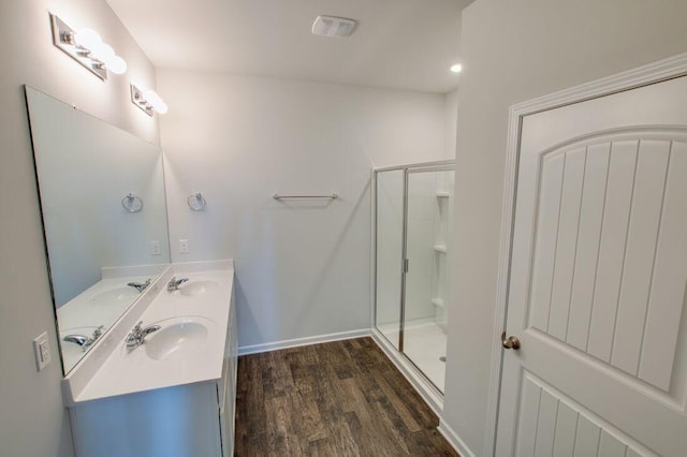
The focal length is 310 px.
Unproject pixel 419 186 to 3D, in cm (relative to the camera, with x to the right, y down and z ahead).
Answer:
(77, -43, 309)

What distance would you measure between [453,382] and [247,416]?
4.86ft

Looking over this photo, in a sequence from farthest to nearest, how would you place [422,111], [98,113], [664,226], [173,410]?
1. [422,111]
2. [98,113]
3. [173,410]
4. [664,226]

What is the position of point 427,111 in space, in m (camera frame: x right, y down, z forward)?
(0.92, -1.29, 3.35)

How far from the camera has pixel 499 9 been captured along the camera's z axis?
4.76ft

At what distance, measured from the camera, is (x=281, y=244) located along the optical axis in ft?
9.98

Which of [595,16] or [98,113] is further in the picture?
[98,113]

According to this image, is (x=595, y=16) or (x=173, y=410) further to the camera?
(x=173, y=410)

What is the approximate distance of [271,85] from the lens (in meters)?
2.85

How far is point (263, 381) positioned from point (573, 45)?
295 cm

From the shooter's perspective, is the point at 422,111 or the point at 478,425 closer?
the point at 478,425

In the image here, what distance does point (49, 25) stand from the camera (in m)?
1.21

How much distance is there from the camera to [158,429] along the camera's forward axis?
134 cm

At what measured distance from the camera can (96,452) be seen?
1289mm

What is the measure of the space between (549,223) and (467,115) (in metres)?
0.76

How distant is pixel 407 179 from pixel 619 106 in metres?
1.88

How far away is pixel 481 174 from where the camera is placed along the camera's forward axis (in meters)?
1.62

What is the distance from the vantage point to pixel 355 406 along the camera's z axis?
91.7 inches

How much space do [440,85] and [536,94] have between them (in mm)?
2025

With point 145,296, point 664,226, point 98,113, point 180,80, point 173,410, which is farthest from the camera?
point 180,80

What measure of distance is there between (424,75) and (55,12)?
8.38 feet

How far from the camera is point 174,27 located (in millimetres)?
1963

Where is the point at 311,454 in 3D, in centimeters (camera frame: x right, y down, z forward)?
(-20, 142, 192)
